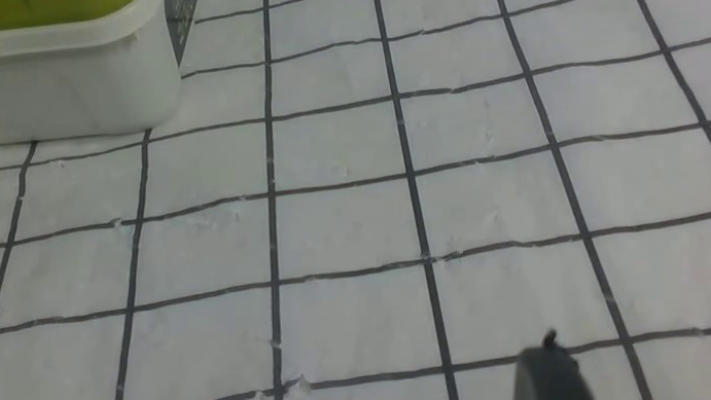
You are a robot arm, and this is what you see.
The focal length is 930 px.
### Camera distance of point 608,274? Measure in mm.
Approx. 287 millimetres.

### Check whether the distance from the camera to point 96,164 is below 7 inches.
No.

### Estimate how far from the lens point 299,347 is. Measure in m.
Approx. 0.287 metres.

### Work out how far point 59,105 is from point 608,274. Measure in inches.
Approx. 8.4 inches.

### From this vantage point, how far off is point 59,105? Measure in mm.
Approx. 360 millimetres.

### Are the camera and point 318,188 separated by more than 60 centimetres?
No.

